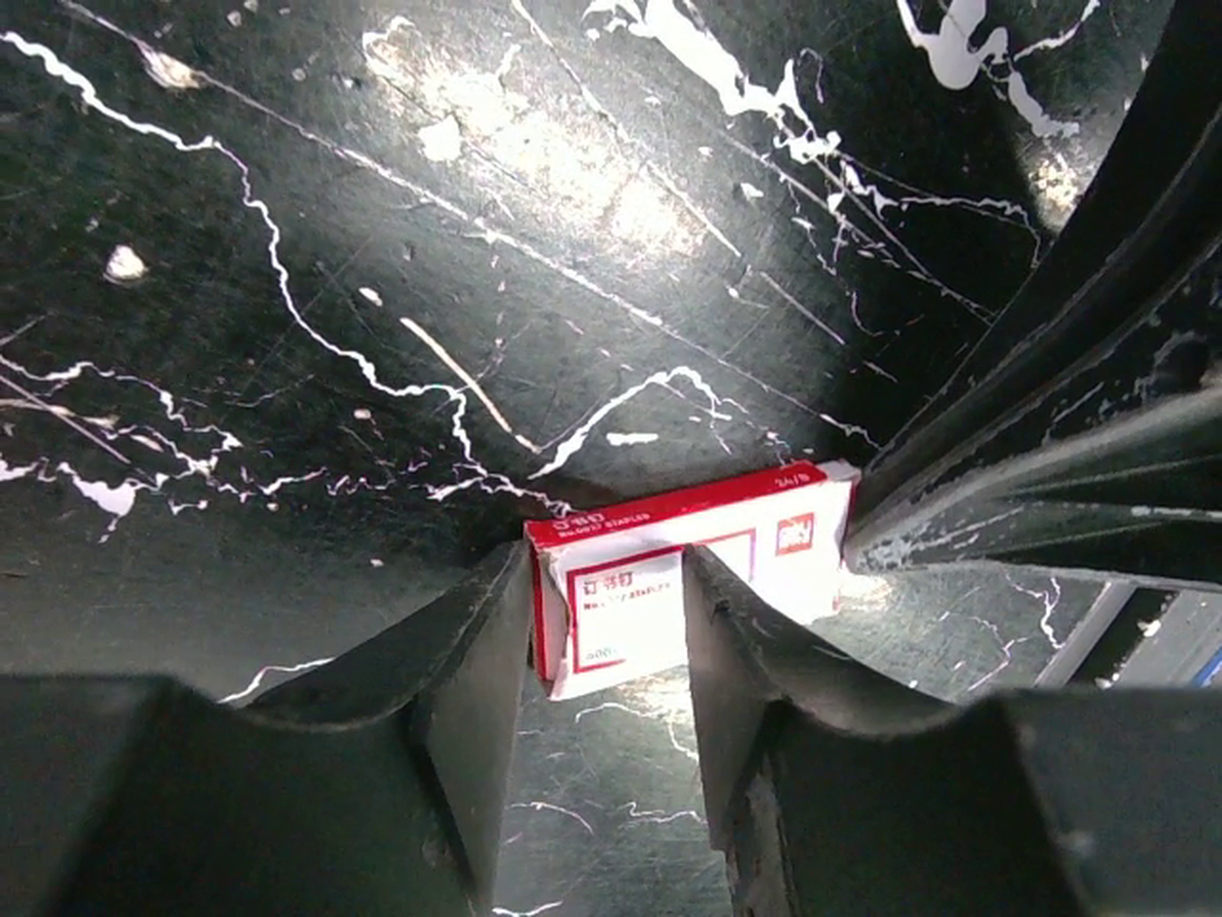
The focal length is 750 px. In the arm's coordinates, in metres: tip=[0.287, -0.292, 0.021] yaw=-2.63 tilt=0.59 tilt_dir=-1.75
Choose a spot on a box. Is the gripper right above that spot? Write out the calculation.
Box: at (608, 564)
Where the gripper would land: (603, 561)
Offset right in the picture: about 0.001 m
Offset up in the picture: about -0.002 m
Picture right, in the arm's axes = (cos(yaw), sin(yaw)) = (cos(-2.63), sin(-2.63)) = (-0.872, -0.490)
Picture up, in the arm's axes = (-sin(yaw), cos(yaw)) = (0.490, -0.872)
Move = offset right * picture right + offset up * picture up = 0.001 * (-0.872, -0.490) + (-0.002) * (0.490, -0.872) = (-0.002, 0.001) m
Goal = tip + move = (0.287, -0.292) + (-0.002, 0.001) = (0.285, -0.291) m
Distance to move = sqrt((-0.002)^2 + 0.001^2) = 0.002 m
Lined up (within 0.02 m)? 0.002 < 0.02, so yes
